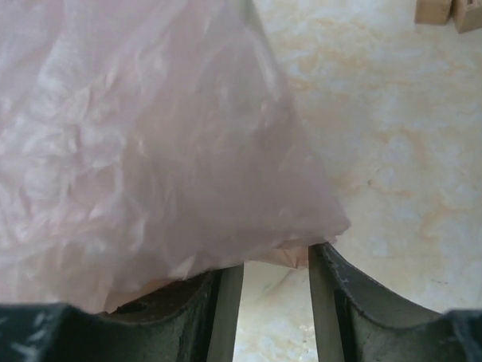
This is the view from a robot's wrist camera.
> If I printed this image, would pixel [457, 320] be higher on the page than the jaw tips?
No.
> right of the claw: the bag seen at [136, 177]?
No.
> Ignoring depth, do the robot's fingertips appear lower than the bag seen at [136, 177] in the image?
Yes.
